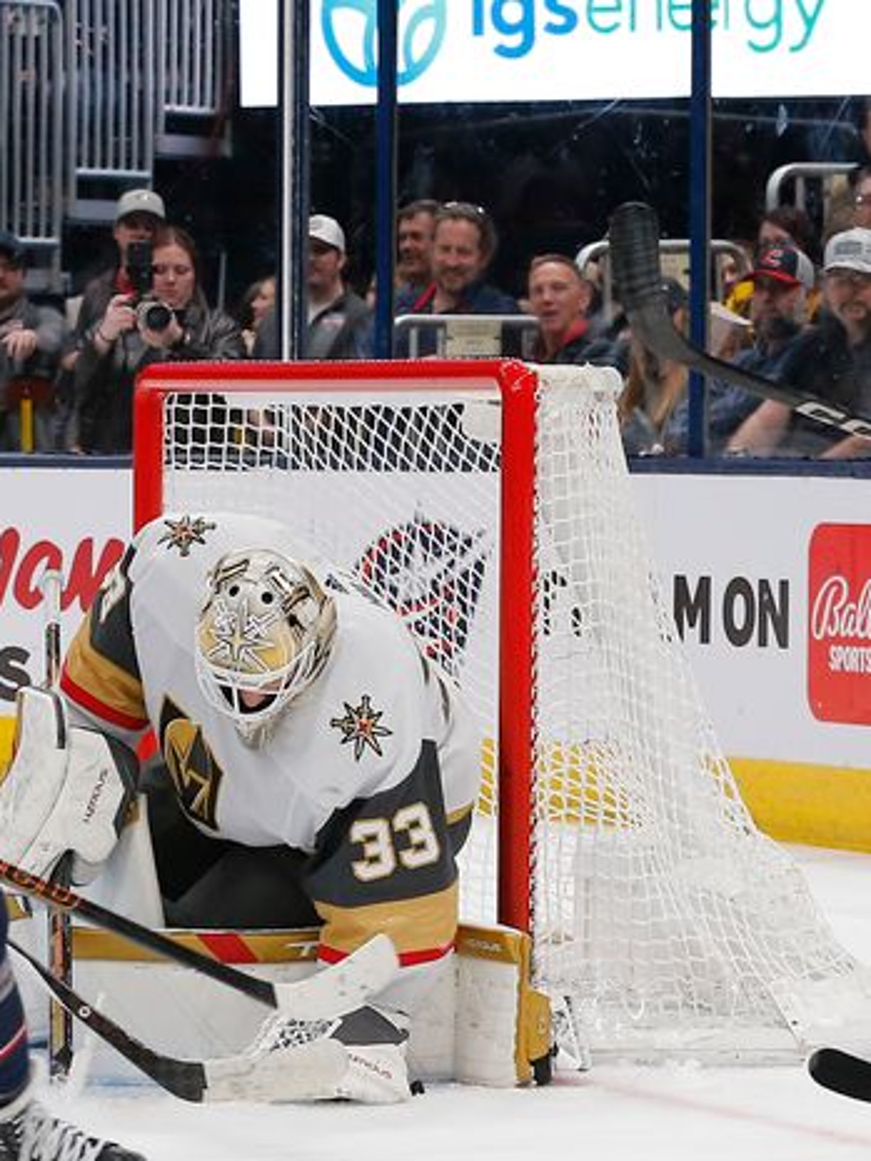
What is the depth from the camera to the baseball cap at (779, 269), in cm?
1439.8
